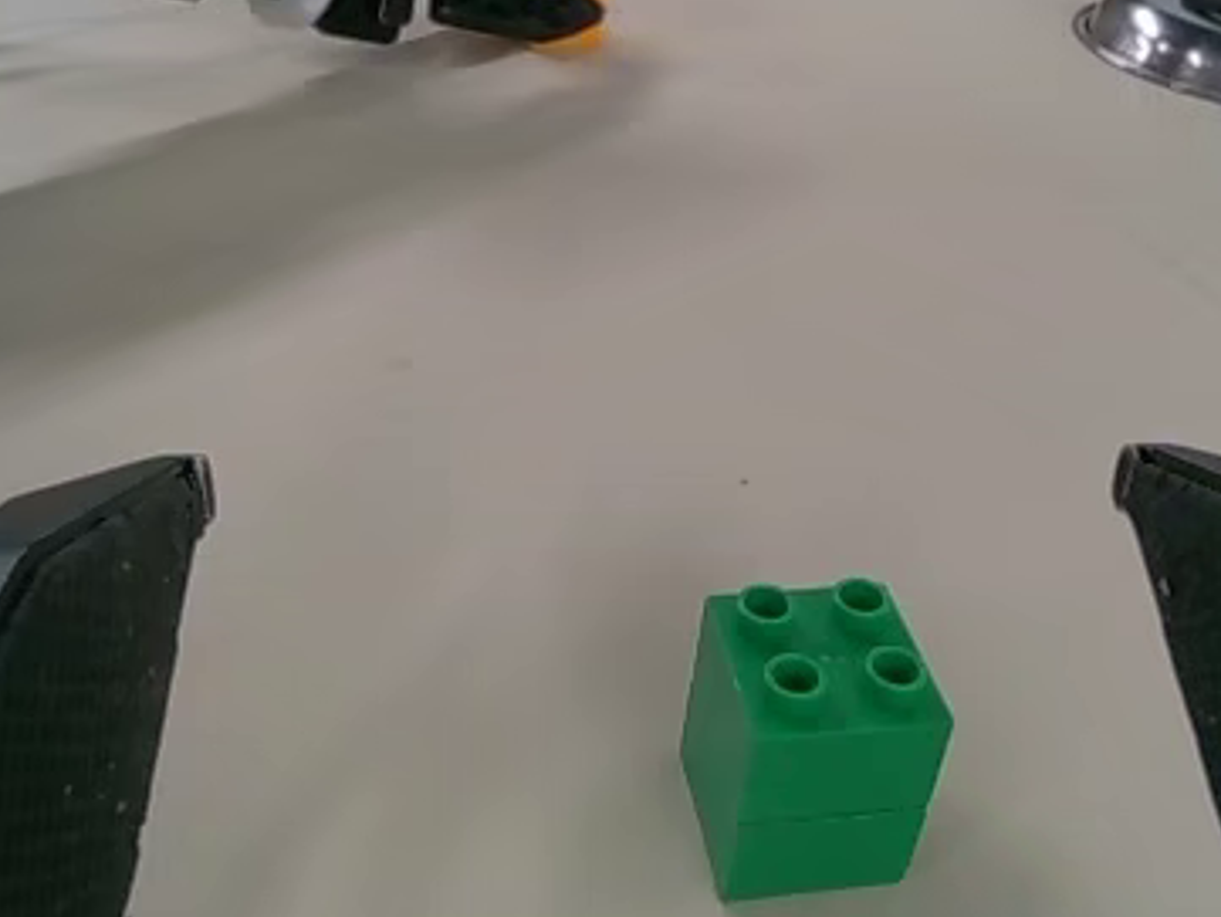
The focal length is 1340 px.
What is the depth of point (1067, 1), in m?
0.638
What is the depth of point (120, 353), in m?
0.329
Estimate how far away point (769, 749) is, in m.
0.197
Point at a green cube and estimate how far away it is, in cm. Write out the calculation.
Pixel: (820, 722)
Endpoints: (802, 588), (832, 885)
Size in the image = √((832 - 802)² + (885 - 588)²) = 299 px
Actual size ≈ 4.7 cm
Depth = focal length · actual size / size in the image = 1340 · 4.7 / 299 = 21.1 cm
